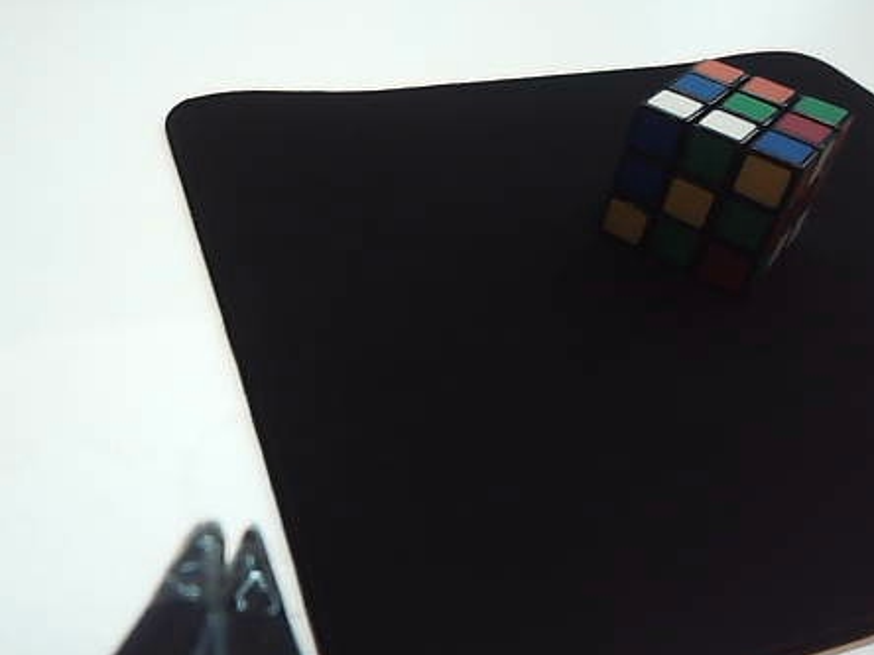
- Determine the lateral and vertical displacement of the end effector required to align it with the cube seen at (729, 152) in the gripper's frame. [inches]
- 5.8in right, 2.1in down
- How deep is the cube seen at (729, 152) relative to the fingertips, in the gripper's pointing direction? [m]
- 0.214m
